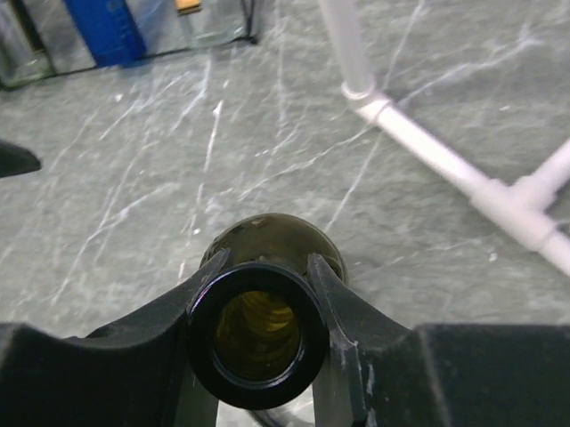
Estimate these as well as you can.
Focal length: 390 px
which is nearer, the surface at (x=146, y=361) or the surface at (x=155, y=237)

The closer one is the surface at (x=146, y=361).

Checking: how far is the surface at (x=155, y=237) from the surface at (x=323, y=36) (millimetres)? Roughly is fine.

I'd say 333 mm.

Give me the depth of the surface at (x=171, y=116). (Unit: millimetres) Roughly is fine.

Estimated at 534 mm.

Which of these is closer to the viewer: the surface at (x=323, y=36) or the surface at (x=501, y=186)?

The nearer one is the surface at (x=501, y=186).

I'd like the distance from the camera to the surface at (x=397, y=152). (Unit: millimetres) Roughly is fine.

It's 418 mm away.

Could you estimate how far the surface at (x=568, y=23) is from the camera (millimetres)? Roughly is fine.

Around 389 mm.

